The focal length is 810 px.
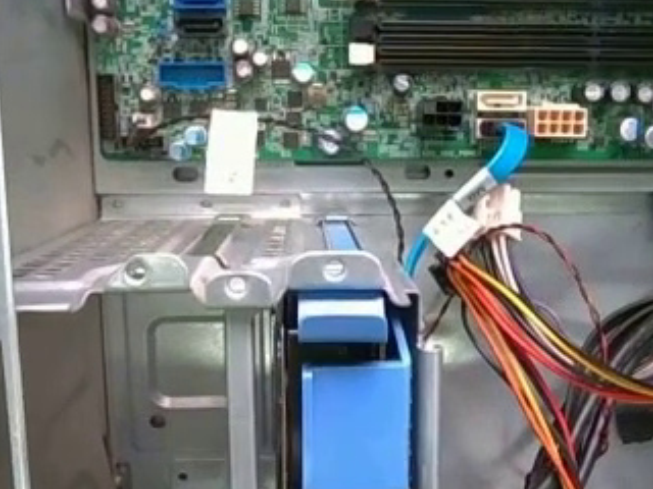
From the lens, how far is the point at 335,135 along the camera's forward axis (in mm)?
286

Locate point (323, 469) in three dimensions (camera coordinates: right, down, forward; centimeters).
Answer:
(-0.1, 4.4, 15.4)

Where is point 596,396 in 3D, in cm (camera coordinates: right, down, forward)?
(8.9, 5.0, 26.1)

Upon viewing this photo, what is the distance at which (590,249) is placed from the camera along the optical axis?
1.007 feet

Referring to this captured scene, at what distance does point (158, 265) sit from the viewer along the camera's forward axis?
0.149 meters

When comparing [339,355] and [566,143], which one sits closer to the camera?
[339,355]

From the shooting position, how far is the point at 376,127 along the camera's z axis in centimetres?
28.7

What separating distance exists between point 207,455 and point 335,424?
17.8 cm

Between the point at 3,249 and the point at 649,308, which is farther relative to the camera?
the point at 649,308

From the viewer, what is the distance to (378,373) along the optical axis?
0.152 metres

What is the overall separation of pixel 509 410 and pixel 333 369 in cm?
18.7

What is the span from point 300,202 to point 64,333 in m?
0.095

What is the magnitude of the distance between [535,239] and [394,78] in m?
0.082

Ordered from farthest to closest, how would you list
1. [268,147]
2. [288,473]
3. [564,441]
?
[268,147] > [564,441] > [288,473]

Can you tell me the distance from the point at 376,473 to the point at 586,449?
0.425 ft

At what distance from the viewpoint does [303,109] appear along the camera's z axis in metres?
0.285

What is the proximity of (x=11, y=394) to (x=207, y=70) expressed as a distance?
0.162 metres

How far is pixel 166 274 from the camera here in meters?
0.149

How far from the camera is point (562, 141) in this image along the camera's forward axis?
0.289 meters

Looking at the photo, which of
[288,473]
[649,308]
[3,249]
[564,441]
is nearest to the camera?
[3,249]

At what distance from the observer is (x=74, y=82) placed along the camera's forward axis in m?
0.269

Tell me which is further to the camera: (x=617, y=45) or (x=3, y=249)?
(x=617, y=45)

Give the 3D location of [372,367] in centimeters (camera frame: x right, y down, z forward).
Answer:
(0.9, 2.3, 15.2)
